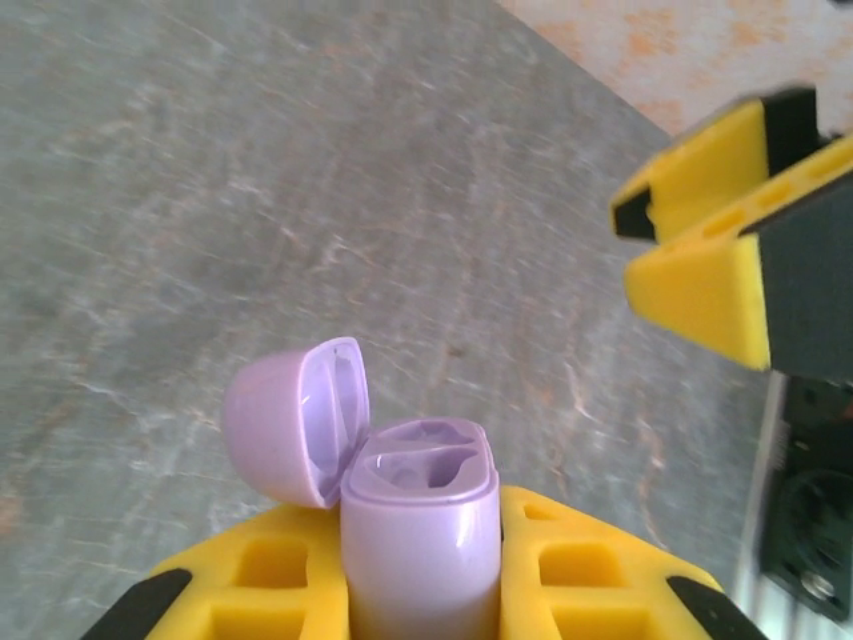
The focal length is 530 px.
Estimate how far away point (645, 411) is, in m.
0.365
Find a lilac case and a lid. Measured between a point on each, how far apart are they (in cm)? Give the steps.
Lilac case: at (392, 526), depth ≈ 5.6 cm
Lid: at (297, 406), depth ≈ 6.0 cm
Offset across the image ≈ 1.6 cm
Depth offset = 6.0 - 5.6 = 0.4 cm
Distance = √(offset across the image² + depth offset²) = √(1.6² + 0.4²) = 1.6 cm
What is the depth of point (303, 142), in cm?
36.0
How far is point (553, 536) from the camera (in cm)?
6.8
